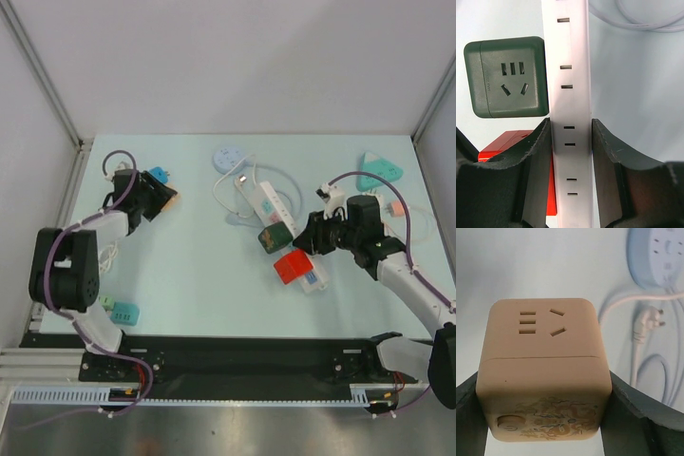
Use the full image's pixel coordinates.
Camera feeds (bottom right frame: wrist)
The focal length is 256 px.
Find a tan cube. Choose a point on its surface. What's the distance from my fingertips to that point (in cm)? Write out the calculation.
Where the fingertips would meet: pixel (545, 372), depth ≈ 14.9 cm
Tan cube: pixel (542, 372), depth ≈ 10.2 cm
Ahead = object depth - fingertip depth = 10.2 - 14.9 = -4.7 cm
Right of the fingertips ≈ 0.0 cm
Down from the fingertips ≈ -0.5 cm
Straight-line distance = √(ahead² + right² + down²) = √((-4.7)² + 0.0² + (-0.5)²) = 4.7 cm
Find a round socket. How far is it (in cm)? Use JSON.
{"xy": [666, 245], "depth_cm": 31.0}
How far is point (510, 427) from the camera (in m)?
0.115
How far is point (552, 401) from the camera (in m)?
0.103
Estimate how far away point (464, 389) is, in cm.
10.7
